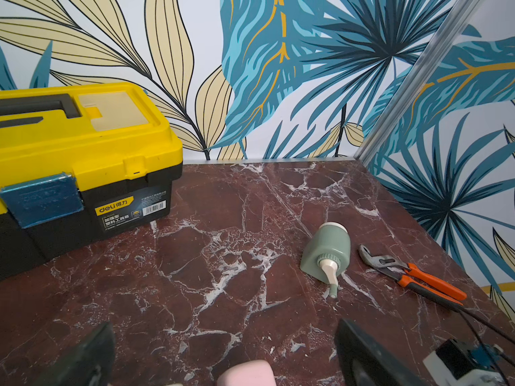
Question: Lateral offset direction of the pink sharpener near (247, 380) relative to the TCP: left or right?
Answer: right

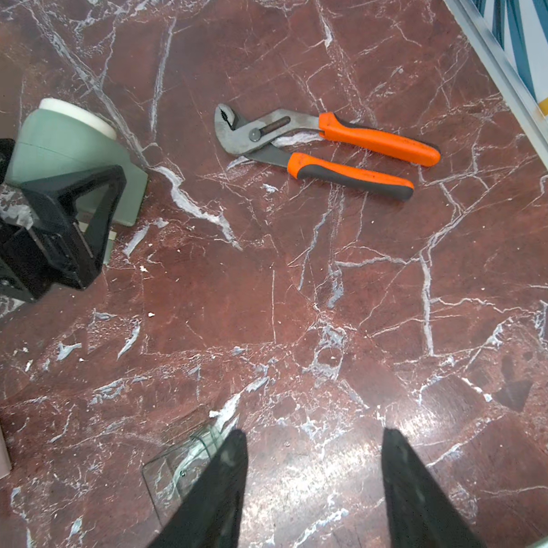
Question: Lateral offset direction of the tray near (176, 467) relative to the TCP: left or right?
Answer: left

